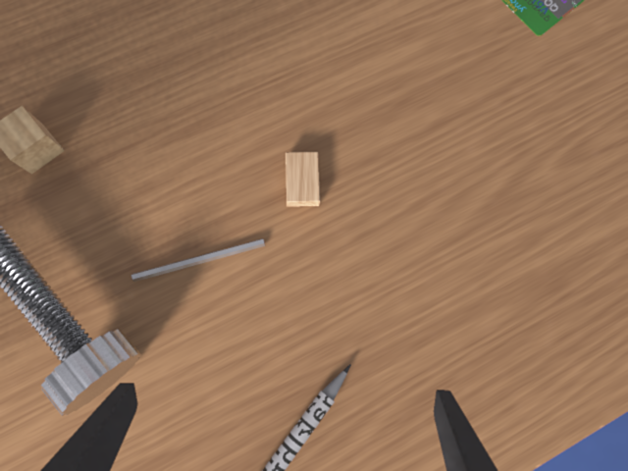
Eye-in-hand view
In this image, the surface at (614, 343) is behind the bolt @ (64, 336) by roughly 1.8 inches.
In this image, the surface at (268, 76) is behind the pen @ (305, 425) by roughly 2.2 inches.
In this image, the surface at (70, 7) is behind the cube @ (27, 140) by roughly 1.9 inches.
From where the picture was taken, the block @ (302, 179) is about 12.1 inches away.
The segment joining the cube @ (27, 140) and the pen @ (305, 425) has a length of 9.3 inches.
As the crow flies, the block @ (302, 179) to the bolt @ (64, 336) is 6.4 inches.
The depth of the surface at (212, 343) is 11.6 inches.
